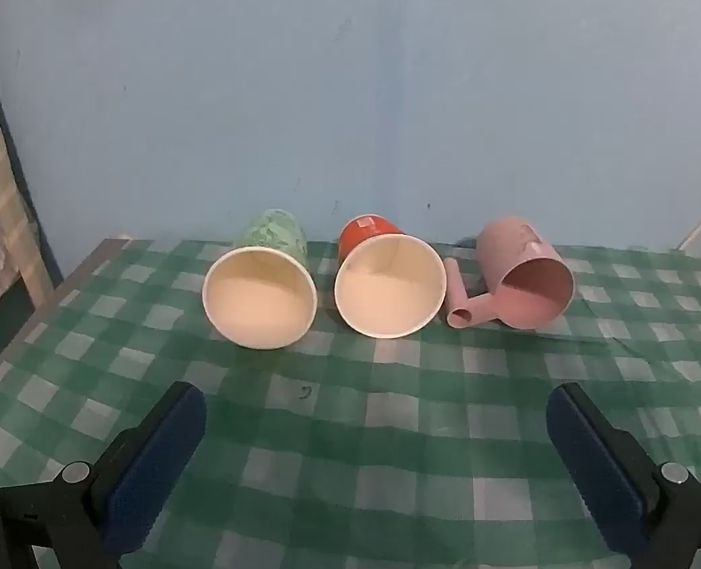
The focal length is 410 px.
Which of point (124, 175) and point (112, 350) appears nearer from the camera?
point (112, 350)

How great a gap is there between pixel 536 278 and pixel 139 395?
352 mm

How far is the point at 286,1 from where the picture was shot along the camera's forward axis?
1.077 feet

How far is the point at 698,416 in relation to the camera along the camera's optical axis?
0.233m

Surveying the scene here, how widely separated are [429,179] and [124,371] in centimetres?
35.1

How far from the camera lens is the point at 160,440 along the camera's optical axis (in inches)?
3.12

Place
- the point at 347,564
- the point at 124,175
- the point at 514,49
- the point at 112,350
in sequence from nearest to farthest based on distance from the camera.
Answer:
the point at 347,564 < the point at 112,350 < the point at 514,49 < the point at 124,175

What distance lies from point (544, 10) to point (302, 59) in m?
0.252

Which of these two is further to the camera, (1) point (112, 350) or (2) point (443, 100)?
(2) point (443, 100)

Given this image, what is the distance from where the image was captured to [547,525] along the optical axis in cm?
19.0

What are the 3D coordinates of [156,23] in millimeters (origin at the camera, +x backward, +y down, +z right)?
(-338, -273, -212)

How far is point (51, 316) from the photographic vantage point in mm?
338

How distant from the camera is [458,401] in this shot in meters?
0.277

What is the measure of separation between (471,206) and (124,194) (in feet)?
1.383

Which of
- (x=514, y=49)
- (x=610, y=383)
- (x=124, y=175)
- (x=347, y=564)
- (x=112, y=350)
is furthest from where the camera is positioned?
(x=124, y=175)

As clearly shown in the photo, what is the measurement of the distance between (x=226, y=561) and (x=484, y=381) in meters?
0.217

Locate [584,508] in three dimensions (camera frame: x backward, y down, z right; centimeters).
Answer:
(-19.5, 14.0, 14.0)

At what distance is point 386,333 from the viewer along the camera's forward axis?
332 mm

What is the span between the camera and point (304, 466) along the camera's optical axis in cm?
23.3

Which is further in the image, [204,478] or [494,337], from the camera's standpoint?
[494,337]

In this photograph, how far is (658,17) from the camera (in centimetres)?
28.5

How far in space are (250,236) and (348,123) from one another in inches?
6.61

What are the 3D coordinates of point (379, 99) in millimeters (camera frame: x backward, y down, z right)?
(-382, -185, 28)
